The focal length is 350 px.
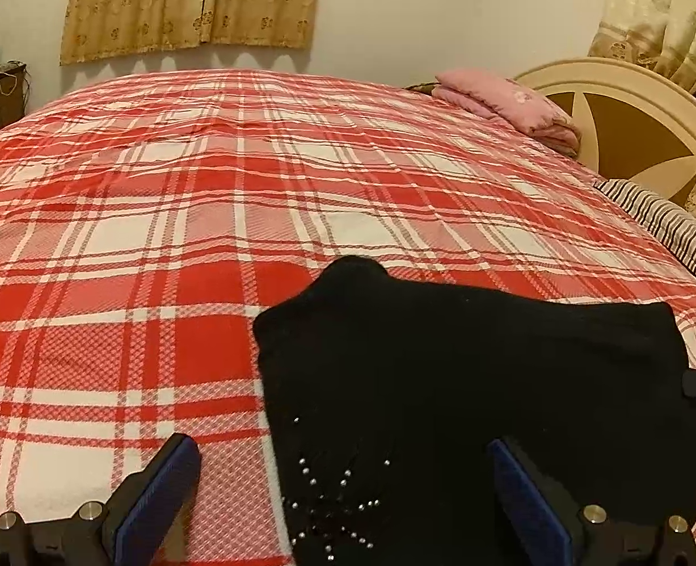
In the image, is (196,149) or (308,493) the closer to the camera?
(308,493)

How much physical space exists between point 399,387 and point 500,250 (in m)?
0.20

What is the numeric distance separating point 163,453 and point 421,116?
2.757 ft

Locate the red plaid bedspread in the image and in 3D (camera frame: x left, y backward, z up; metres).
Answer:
(166, 227), at (0.112, -0.197, 0.038)

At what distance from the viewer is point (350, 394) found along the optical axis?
0.11 meters

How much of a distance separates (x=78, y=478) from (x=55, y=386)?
0.143ft

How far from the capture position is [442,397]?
0.348 ft

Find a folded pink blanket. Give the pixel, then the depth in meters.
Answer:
(513, 103), 1.040 meters

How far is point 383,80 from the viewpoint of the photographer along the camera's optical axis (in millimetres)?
2007

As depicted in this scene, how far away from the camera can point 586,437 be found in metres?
0.11

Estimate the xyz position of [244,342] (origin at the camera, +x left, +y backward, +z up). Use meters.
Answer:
(0.043, -0.140, -0.024)

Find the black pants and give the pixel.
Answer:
(461, 415)

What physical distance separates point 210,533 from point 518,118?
1315 millimetres

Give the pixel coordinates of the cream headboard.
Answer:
(631,120)

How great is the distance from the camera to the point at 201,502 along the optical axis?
0.09 meters

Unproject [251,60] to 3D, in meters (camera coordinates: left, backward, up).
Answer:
(0.557, -1.746, 1.370)

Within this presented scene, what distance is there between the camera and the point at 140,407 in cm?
10.7

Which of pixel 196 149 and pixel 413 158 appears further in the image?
pixel 413 158

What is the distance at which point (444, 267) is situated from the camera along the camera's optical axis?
0.744ft

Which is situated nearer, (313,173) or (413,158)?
(313,173)

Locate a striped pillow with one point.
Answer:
[678, 227]

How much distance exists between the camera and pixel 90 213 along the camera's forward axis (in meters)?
0.20
